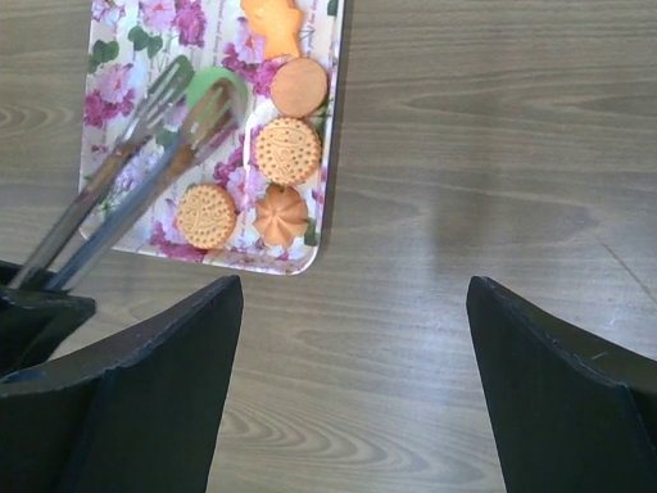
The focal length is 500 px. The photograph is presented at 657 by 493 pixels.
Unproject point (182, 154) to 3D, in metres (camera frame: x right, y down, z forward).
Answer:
(-0.111, -0.071, 0.388)

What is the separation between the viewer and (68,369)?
0.082 metres

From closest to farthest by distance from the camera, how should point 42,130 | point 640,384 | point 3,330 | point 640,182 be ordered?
point 640,384, point 3,330, point 640,182, point 42,130

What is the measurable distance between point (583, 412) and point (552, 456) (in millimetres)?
17

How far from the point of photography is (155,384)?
0.298 feet

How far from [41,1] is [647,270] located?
20.40 inches

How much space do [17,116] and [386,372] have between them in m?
0.395

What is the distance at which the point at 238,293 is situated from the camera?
0.151 meters

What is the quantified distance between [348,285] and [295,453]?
0.133 meters

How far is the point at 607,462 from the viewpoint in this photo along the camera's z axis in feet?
0.216

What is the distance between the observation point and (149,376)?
0.290 ft

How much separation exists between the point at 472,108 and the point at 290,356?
0.705 feet

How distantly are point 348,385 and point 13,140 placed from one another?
0.370m

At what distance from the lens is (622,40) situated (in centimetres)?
28.2

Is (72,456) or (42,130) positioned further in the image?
(42,130)

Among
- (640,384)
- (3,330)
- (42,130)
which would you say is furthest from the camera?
(42,130)

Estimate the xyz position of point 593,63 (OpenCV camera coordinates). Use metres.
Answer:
(0.159, -0.110, 0.288)

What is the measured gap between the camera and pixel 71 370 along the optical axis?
0.081 m

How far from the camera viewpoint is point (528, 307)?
0.362ft

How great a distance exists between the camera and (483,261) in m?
0.319

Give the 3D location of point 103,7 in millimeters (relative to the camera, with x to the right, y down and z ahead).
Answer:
(-182, -194, 406)

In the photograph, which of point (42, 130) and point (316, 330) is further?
point (42, 130)
